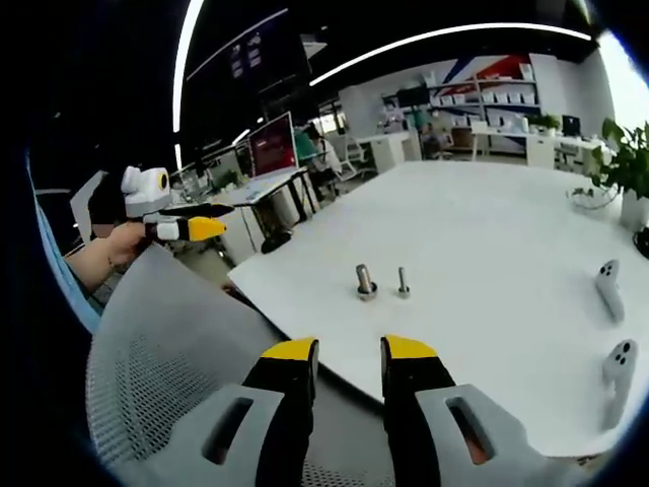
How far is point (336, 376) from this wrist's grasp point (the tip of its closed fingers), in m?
0.193

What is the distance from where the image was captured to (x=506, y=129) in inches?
85.19

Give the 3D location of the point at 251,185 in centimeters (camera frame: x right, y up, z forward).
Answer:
(-42.9, 28.5, 96.3)

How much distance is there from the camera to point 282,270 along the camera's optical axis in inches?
21.69

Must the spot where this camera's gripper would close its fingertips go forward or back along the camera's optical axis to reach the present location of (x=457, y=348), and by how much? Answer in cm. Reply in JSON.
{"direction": "forward", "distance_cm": 10.9}

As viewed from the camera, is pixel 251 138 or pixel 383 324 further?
pixel 251 138

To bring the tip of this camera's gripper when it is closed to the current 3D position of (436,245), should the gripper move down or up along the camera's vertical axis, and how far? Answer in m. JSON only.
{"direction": "up", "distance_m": 0.052}

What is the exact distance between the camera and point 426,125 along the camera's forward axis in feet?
13.874

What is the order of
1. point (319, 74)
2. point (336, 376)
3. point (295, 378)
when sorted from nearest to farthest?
point (295, 378)
point (336, 376)
point (319, 74)

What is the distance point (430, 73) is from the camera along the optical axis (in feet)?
14.271

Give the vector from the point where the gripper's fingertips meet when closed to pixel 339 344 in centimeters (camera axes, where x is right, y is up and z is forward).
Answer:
(-1.2, -10.1, 18.1)

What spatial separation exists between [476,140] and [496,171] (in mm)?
2668

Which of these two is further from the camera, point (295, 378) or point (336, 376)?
point (336, 376)

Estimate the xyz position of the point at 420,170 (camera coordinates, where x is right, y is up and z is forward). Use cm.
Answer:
(41.3, 37.3, 101.0)

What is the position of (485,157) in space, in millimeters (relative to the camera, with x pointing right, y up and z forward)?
(3529, 2086, 4058)

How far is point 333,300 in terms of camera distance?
15.81 inches

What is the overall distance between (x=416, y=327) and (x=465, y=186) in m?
0.644

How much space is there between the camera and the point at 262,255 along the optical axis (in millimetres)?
669

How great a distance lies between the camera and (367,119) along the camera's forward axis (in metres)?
5.721

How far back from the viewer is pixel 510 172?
2.334ft

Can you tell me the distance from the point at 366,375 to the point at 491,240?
0.387m

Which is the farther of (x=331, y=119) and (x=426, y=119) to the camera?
(x=331, y=119)

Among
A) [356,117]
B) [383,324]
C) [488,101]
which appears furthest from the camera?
[356,117]

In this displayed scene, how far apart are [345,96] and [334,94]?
0.357 m

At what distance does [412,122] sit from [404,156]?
1.002 meters

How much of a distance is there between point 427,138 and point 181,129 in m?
5.893

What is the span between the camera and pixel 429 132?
14.273ft
